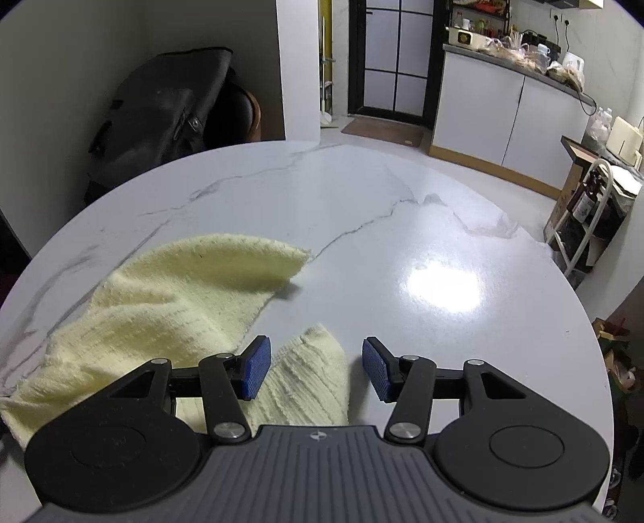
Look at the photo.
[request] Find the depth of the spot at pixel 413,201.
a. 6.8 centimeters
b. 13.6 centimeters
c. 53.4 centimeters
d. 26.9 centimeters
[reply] d.
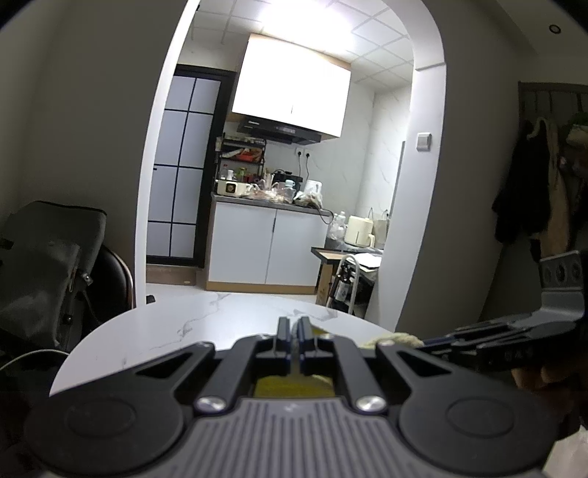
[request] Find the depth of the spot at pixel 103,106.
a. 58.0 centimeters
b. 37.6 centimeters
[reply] a.
